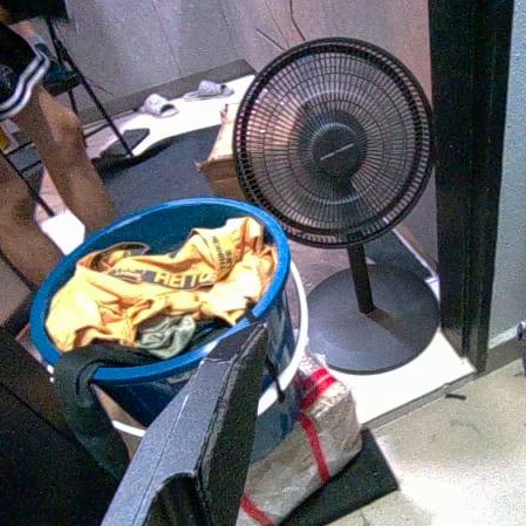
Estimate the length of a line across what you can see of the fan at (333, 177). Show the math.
Actual size ~ 61.2 cm
Edge pixels: (329, 38), (340, 369)
Apparent size = sqrt((340 - 329)**2 + (369 - 38)**2) = 331 px
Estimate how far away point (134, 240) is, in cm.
64.8
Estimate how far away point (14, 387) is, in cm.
62.7
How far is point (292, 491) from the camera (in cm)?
74.3
